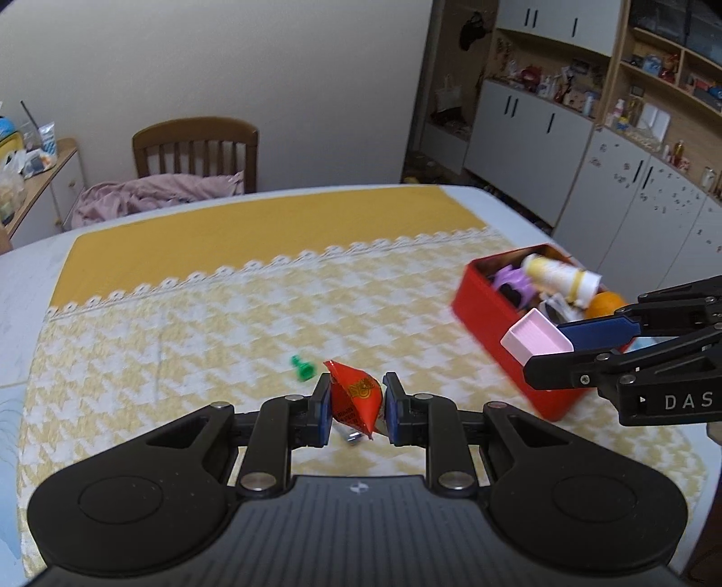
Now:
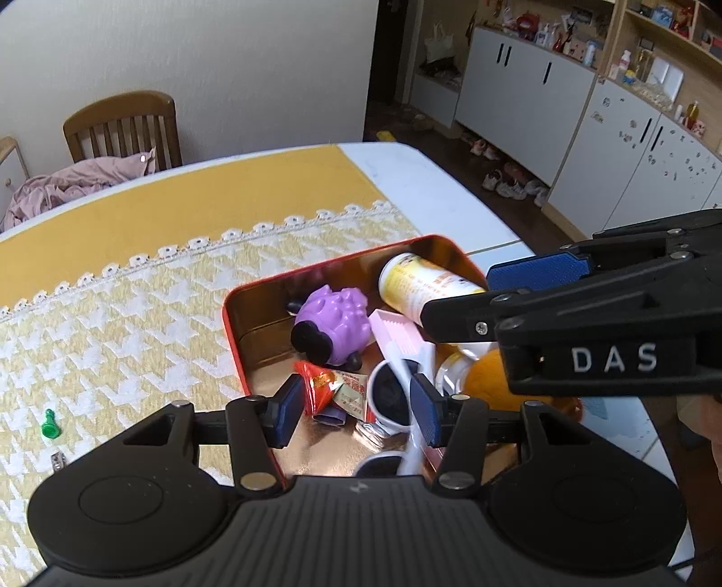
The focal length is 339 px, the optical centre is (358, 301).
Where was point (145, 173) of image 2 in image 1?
[234, 193]
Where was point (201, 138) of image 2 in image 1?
[265, 170]
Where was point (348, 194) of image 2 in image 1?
[465, 221]
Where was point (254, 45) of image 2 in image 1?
[320, 90]
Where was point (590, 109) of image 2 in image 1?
[588, 155]
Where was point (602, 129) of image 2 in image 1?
[599, 172]
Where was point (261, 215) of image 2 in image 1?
[417, 229]
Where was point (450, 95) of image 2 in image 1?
[460, 144]
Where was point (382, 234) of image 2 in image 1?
[498, 248]
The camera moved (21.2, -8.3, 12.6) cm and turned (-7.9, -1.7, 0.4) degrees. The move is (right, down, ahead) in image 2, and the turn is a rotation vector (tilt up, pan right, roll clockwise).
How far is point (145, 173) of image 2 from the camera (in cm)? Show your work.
Match in image 1: (234, 193)
Lens distortion: too large to triangulate
Depth by eye: about 66.1 cm
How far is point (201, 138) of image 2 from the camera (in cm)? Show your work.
Match in image 1: (265, 170)
Lens distortion: too large to triangulate
Depth by eye: about 95.7 cm
